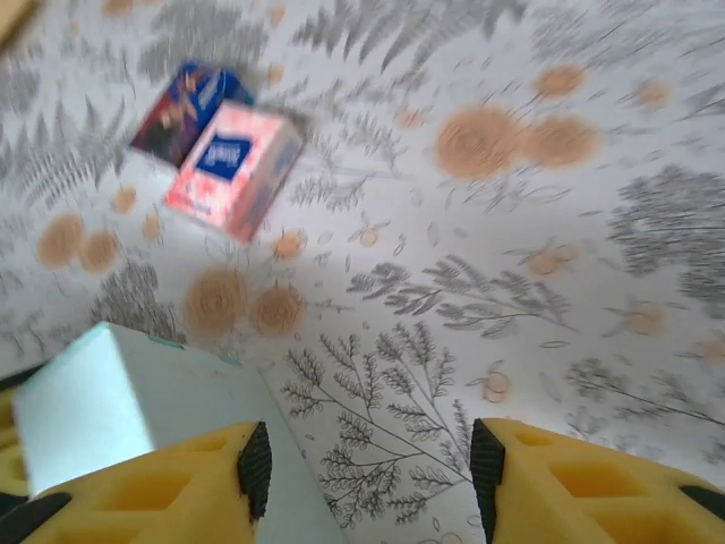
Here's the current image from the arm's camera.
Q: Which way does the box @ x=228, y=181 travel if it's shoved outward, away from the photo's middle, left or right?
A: left
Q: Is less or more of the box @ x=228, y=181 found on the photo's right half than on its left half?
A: less
